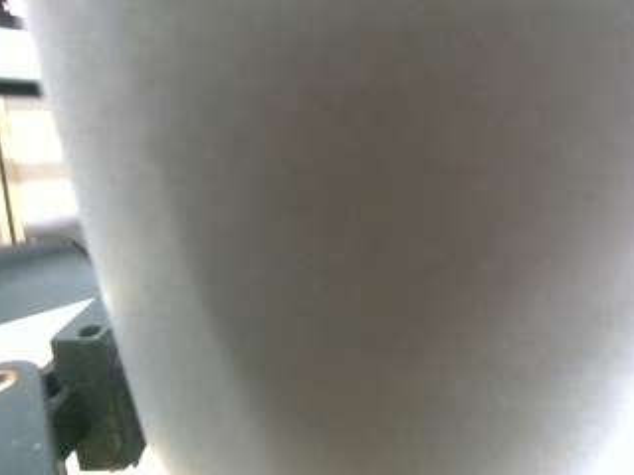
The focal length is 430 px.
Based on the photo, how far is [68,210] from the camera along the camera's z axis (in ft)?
5.079

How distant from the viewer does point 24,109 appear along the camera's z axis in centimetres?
132.2

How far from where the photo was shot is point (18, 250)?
0.937 m

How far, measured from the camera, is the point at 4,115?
1.290 metres

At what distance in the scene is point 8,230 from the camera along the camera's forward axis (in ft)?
4.694

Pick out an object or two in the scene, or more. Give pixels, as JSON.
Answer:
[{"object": "cup wall", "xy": [413, 238]}]

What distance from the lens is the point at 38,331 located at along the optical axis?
0.417 m

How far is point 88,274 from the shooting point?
91.0 centimetres
